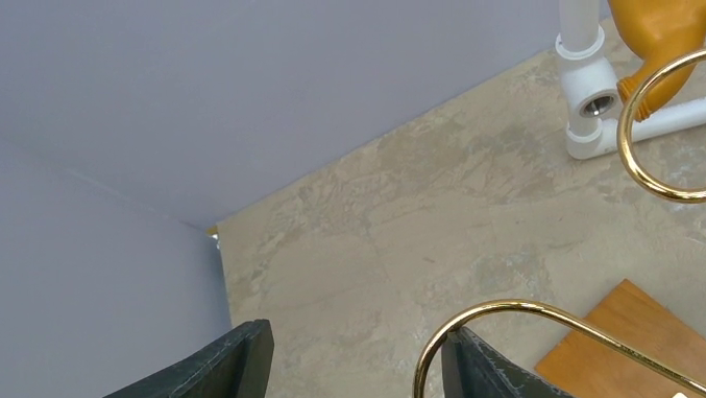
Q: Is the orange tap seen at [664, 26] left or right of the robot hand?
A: Right
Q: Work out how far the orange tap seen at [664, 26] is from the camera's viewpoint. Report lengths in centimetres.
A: 18.2cm
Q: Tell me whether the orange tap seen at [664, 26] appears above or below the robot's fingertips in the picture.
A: Above
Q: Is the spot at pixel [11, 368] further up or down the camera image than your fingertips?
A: Down
